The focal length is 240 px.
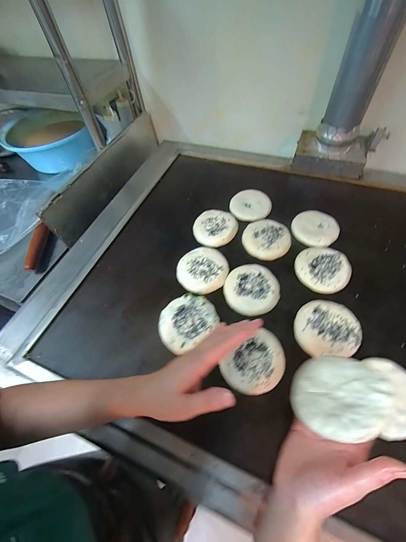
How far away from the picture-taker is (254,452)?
369 mm

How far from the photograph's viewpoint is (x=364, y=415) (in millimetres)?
265

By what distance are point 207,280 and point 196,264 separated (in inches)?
2.04

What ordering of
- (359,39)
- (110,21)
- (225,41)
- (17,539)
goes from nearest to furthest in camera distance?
(17,539), (359,39), (110,21), (225,41)

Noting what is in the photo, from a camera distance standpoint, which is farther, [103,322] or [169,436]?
[103,322]

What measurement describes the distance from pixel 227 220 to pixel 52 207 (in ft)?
1.621

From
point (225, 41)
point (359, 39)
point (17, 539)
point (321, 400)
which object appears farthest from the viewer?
point (225, 41)

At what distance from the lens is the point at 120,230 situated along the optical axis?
67.3 centimetres

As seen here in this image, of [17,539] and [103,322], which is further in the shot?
[103,322]

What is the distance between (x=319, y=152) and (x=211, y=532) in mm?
1616

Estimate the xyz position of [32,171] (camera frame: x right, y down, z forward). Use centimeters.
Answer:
(-73.8, -43.2, 103.0)

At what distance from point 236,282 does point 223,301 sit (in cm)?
5.3

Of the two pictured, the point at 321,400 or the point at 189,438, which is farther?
the point at 189,438

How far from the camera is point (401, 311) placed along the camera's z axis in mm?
491

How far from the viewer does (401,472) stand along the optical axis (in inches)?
8.45

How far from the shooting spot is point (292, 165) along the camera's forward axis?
29.42 inches

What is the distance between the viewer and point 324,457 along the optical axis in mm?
262

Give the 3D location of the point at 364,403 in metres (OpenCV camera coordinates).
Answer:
(0.189, 0.154, 0.277)

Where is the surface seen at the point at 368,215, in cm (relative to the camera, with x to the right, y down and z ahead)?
(44.3, -14.8, 63.5)

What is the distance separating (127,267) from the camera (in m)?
0.608

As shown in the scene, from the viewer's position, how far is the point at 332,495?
0.750 ft

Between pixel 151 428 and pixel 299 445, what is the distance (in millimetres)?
242

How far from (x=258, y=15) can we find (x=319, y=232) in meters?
0.674
